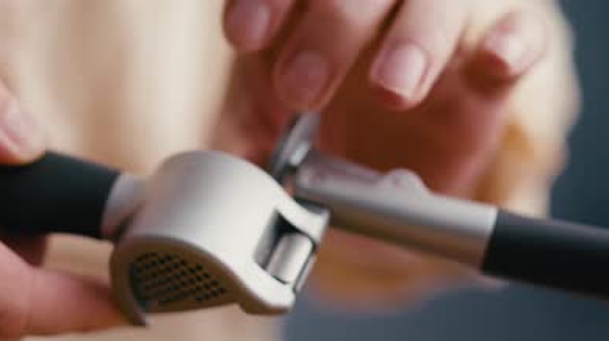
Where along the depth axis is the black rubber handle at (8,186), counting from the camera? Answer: about 35 centimeters
